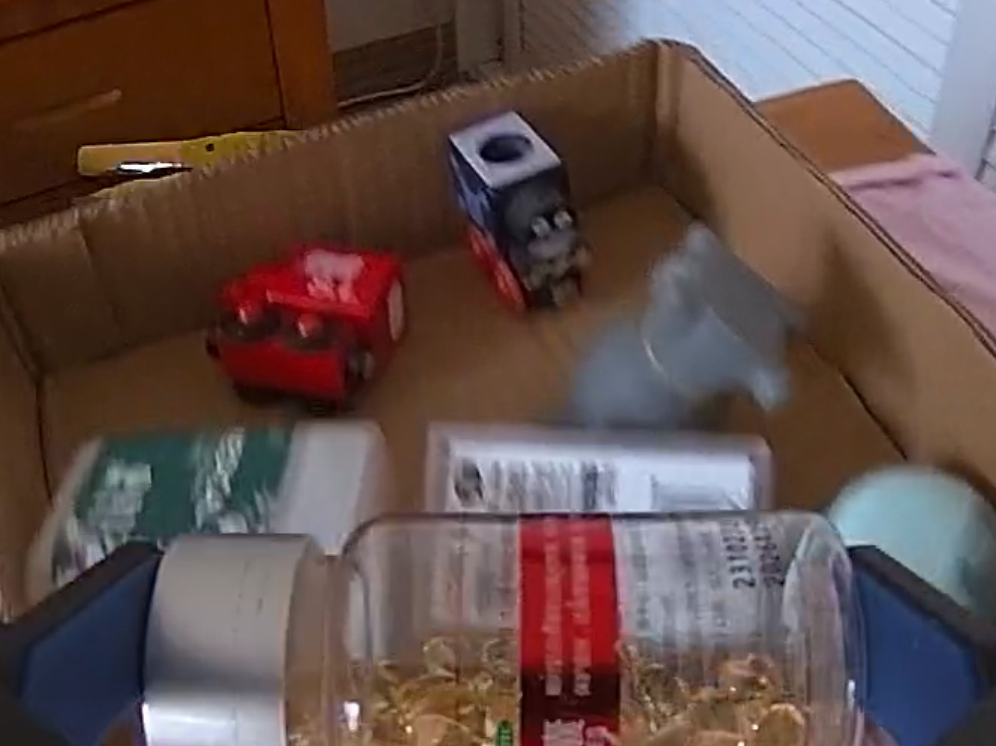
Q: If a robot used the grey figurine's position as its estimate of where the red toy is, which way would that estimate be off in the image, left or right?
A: right
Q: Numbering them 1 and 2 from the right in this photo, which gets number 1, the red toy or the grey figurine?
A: the grey figurine
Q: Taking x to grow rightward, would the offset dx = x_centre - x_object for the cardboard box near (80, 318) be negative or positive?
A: positive
